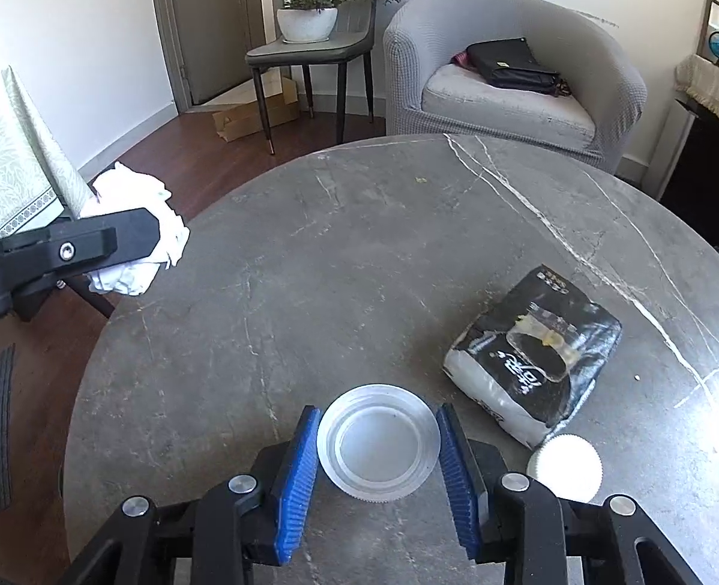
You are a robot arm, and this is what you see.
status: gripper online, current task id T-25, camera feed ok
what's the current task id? the current task id is T-25.
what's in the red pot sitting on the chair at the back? the pot on the chair is actually white, and there's a green plant in it.
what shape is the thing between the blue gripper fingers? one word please round
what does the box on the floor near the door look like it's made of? it looks like it's made of cardboard.
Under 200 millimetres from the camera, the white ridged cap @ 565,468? Yep.
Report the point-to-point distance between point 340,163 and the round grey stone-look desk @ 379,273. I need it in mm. 123
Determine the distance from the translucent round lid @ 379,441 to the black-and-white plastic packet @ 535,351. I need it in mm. 70
